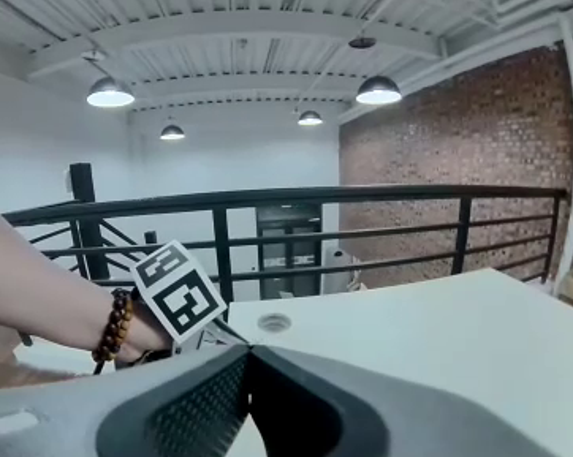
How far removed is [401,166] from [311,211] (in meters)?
2.981

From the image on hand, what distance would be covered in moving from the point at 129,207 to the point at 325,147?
5.844 meters

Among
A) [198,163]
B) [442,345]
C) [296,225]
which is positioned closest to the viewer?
[442,345]

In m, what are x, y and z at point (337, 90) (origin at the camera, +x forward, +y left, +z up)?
(4.540, -1.100, 2.776)

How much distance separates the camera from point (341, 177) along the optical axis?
6.431 metres

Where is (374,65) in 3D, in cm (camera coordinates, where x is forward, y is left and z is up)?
(385.8, -166.4, 292.2)

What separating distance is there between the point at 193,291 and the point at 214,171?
5.853m

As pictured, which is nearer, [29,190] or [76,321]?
[76,321]

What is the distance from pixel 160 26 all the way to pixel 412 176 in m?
4.231

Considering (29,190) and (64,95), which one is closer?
(29,190)

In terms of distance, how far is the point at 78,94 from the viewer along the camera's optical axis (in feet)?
9.315

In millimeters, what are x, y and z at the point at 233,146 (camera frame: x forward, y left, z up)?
(5619, 1264, 2025)

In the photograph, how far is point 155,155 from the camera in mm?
5244

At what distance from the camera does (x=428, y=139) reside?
3.510 m

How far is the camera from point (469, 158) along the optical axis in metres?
2.849

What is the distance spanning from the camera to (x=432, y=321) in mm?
455

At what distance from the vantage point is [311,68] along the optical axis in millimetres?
4011

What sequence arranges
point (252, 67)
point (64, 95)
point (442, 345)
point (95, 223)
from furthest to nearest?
point (252, 67), point (64, 95), point (95, 223), point (442, 345)

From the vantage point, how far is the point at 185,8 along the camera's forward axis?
1948mm

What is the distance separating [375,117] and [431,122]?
5.079 ft

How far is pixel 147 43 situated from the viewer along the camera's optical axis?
6.639ft

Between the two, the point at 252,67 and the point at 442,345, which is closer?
the point at 442,345

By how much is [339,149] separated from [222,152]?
3.067m
